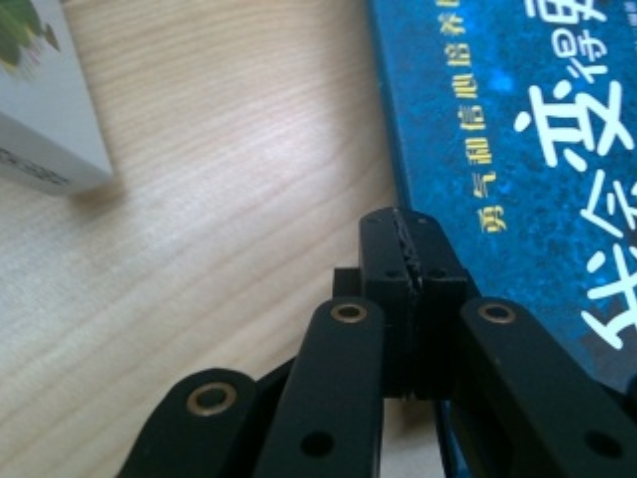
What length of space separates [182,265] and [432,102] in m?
0.087

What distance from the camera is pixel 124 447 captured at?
11.1cm

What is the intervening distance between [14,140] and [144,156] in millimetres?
44

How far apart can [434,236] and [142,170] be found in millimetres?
82

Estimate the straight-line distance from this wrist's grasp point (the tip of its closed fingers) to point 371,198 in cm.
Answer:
2.8

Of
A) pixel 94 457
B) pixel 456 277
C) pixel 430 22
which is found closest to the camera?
pixel 456 277

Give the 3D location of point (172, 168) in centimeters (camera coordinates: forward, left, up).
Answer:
(12.5, 4.1, 2.0)

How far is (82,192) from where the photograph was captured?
120 millimetres

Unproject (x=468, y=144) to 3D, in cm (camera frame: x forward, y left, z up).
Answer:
(12.8, -4.6, 2.9)

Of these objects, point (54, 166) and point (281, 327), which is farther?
point (281, 327)

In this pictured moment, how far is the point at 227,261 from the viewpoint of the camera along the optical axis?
123 mm

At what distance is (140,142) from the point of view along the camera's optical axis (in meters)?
0.125

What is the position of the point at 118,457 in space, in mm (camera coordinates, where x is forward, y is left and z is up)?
(110, 49, -54)

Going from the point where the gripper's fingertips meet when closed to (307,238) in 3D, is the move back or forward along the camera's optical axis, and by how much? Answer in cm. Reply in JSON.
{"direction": "forward", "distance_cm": 1.9}

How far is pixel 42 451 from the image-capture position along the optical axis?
0.351 feet

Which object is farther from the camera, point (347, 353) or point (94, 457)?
point (94, 457)

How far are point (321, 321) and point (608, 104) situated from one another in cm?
13.8

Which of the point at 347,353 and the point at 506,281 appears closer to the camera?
the point at 347,353

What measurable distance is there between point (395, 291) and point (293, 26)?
103 millimetres

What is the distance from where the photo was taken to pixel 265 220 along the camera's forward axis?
128mm

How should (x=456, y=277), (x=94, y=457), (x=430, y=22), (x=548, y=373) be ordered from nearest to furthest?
(x=548, y=373) < (x=456, y=277) < (x=94, y=457) < (x=430, y=22)

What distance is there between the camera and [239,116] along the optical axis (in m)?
0.132

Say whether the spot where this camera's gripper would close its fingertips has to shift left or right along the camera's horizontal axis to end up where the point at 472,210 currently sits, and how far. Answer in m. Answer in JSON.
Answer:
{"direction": "right", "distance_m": 0.027}

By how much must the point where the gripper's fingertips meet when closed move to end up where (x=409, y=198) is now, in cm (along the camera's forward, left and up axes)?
(1.0, -0.7, 1.4)

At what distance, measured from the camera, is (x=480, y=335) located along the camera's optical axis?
0.067 meters

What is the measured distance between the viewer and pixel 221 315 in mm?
120

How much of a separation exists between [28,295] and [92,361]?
2.3 cm
